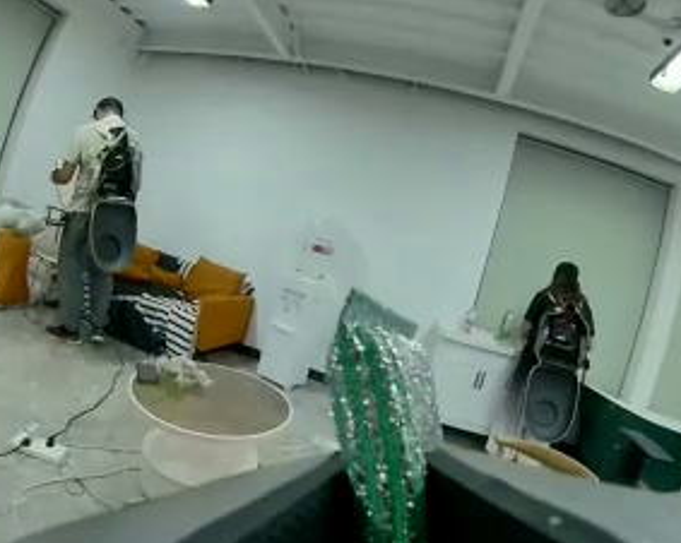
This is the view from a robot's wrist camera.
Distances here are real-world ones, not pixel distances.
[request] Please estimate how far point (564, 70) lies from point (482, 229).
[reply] Estimated: 145 cm.
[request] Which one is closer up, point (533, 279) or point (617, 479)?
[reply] It looks like point (617, 479) is nearer.
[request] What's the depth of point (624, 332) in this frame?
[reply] I'd estimate 264 cm.
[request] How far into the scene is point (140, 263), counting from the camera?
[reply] Around 326 cm.
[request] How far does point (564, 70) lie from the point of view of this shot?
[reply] Point (564, 70) sits about 228 cm away.
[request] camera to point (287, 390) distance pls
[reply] Estimated at 273 cm.
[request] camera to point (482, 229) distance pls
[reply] About 285 cm.
